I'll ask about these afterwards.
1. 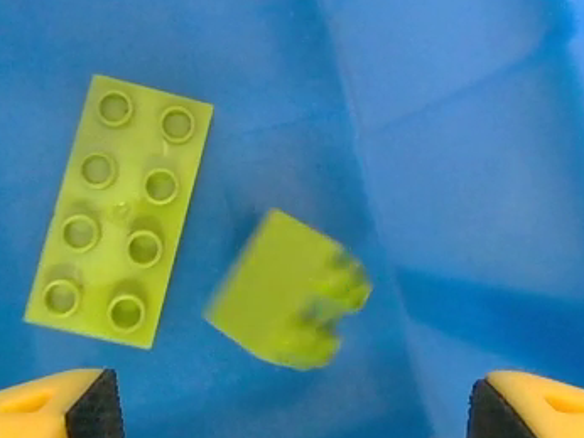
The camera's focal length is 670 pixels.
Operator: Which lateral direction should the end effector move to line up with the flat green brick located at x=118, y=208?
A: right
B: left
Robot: B
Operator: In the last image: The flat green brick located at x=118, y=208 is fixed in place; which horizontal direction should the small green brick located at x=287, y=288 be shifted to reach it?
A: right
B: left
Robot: B
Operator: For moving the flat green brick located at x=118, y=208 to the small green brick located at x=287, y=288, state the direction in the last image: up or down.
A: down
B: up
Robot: A
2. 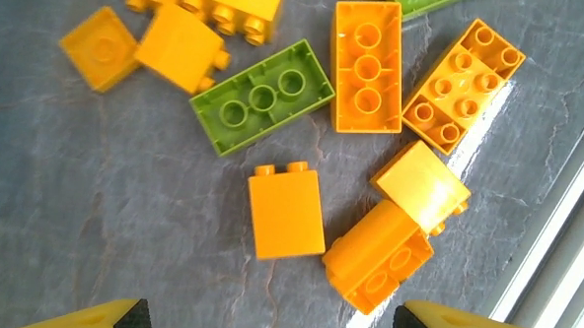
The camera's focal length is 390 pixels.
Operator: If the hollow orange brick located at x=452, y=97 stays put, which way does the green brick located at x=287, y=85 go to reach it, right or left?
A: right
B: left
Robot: A
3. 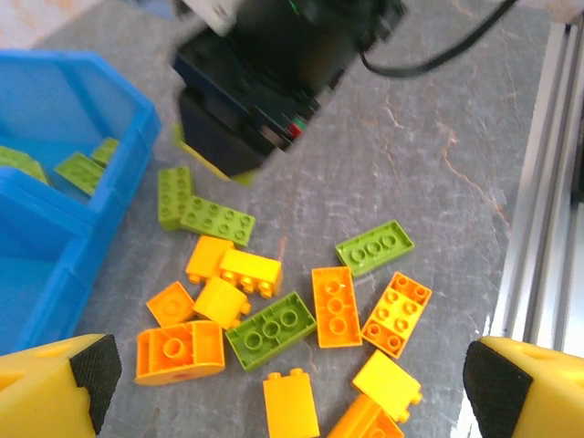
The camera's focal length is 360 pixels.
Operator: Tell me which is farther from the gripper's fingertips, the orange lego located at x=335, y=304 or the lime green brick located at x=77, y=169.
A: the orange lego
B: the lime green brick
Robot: B
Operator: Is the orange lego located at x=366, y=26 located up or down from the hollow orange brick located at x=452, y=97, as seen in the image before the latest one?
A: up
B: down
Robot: A
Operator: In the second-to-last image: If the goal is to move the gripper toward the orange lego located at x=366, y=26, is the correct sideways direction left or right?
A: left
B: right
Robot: B
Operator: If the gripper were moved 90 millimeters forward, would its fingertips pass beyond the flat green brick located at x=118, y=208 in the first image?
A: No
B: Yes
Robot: B
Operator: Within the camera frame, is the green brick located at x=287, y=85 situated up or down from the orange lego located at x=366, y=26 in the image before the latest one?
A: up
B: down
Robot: B
